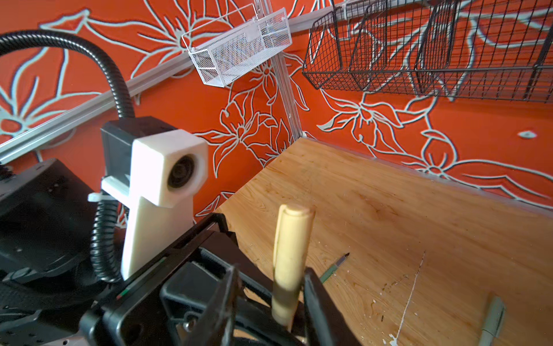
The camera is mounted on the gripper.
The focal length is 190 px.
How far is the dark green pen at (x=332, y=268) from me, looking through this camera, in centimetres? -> 42.1 centimetres
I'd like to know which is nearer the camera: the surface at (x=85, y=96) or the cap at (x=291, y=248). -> the cap at (x=291, y=248)
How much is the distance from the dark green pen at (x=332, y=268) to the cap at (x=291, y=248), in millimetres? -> 404 millimetres
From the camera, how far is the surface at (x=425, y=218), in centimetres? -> 43.8 centimetres
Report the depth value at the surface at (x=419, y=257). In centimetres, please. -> 38.7 centimetres
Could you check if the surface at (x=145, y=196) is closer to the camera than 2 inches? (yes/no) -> no
